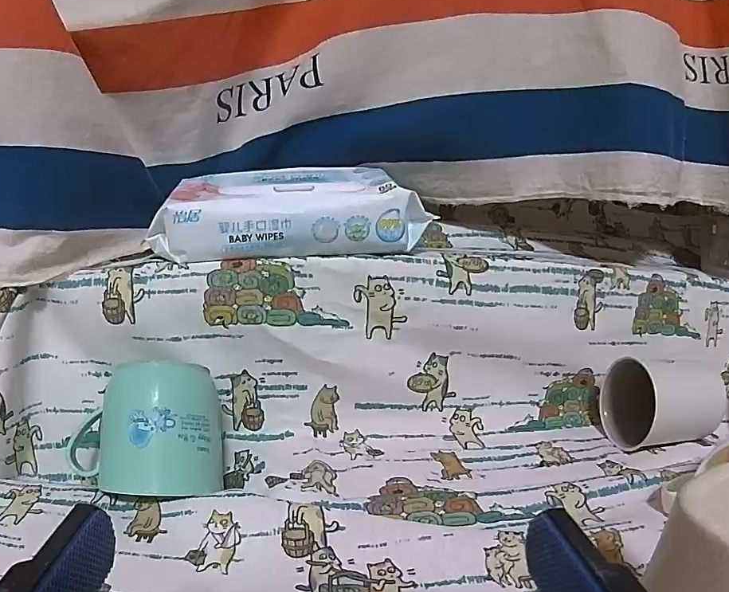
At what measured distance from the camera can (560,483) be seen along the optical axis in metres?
0.33

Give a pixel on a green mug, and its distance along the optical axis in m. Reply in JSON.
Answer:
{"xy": [159, 429], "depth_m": 0.282}

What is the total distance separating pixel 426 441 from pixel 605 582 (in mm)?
335

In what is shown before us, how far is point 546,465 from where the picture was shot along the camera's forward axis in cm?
35.8

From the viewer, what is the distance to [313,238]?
0.37 meters

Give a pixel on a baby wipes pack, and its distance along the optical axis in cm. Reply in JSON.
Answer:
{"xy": [292, 225], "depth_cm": 35.9}

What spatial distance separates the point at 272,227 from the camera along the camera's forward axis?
13.99 inches

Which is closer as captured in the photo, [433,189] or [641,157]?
[641,157]

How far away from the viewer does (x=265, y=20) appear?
40.0cm

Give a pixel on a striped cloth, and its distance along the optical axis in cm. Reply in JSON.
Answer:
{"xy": [319, 34], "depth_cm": 41.4}

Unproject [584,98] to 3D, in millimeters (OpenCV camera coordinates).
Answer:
(208, -191, 404)

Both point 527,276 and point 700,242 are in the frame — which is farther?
point 700,242

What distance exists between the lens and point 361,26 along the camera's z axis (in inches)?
16.01

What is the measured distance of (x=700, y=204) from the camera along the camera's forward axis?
468 mm

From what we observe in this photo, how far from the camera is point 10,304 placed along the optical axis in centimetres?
30.1

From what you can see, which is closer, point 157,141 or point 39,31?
point 39,31

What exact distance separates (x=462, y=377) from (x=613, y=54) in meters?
0.34

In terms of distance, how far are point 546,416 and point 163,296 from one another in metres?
0.36

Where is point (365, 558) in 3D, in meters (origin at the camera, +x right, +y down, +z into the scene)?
(0.003, 0.144, 0.242)

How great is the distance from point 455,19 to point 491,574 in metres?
0.44
